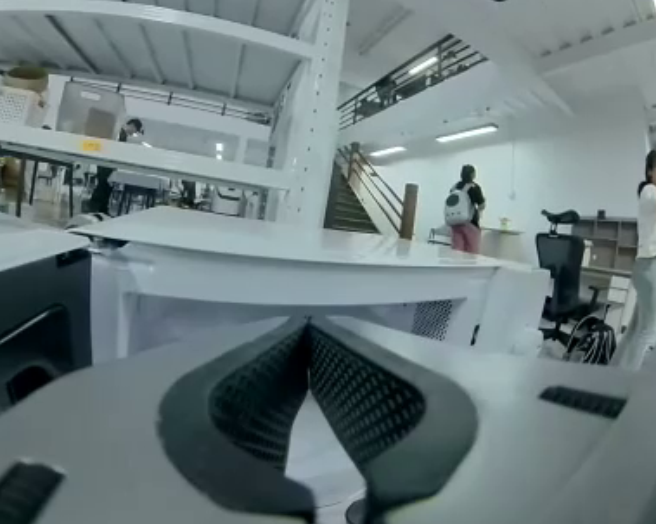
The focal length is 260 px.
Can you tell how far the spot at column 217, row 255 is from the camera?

Depth: 139 mm.

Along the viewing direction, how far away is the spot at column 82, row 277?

About 94 mm from the camera.

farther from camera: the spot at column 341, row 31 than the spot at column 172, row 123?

No.

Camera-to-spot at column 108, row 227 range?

Estimated at 129 mm.

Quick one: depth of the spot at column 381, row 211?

The spot at column 381, row 211 sits about 4706 mm away.

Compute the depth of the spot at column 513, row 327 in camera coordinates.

Depth: 255 mm.

